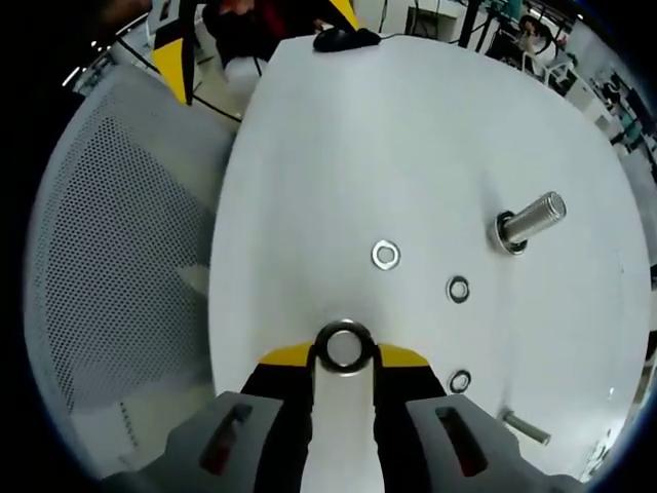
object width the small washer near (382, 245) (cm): 1.9
